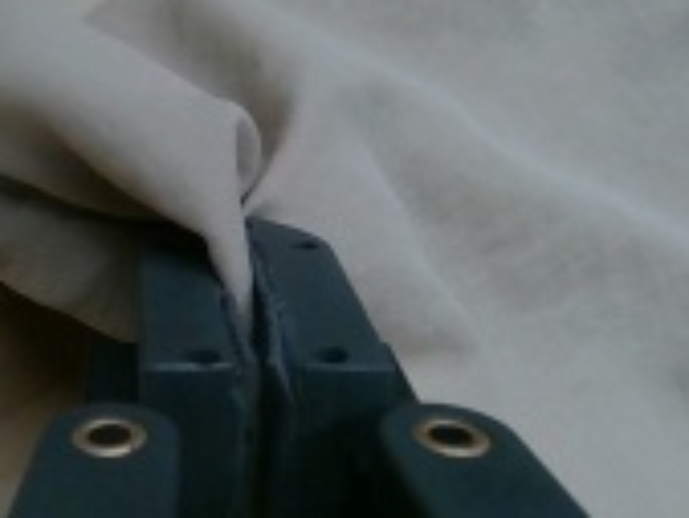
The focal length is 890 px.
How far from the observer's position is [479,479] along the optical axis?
0.071 metres

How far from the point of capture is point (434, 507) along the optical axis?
0.220ft

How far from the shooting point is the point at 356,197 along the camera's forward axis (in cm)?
15.7

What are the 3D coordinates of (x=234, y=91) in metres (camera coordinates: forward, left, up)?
(0.163, 0.020, 0.031)

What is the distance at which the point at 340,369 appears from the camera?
8.2 centimetres

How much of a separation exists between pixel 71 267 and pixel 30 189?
0.044 ft

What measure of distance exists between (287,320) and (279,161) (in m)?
0.065

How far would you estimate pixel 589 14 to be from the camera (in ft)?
0.706

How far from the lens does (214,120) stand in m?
0.115

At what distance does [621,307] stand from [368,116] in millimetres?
62

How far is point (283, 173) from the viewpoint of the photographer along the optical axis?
14.8 cm

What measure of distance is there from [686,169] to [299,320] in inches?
5.85

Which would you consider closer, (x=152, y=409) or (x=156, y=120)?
(x=152, y=409)

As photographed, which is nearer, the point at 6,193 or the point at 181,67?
the point at 6,193

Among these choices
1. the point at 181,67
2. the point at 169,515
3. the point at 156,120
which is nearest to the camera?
the point at 169,515

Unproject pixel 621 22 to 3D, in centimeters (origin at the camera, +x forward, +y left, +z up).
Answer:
(21.8, -6.1, 5.4)

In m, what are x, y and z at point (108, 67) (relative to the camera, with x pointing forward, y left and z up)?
(0.110, 0.030, 0.025)

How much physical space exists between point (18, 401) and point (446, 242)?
83 millimetres

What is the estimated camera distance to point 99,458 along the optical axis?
0.067 m

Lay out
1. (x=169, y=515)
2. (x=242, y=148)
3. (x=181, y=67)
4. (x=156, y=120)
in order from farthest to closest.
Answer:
(x=181, y=67) → (x=242, y=148) → (x=156, y=120) → (x=169, y=515)

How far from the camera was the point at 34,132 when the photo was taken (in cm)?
10.2

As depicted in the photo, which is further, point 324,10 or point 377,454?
point 324,10

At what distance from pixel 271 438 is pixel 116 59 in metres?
0.057
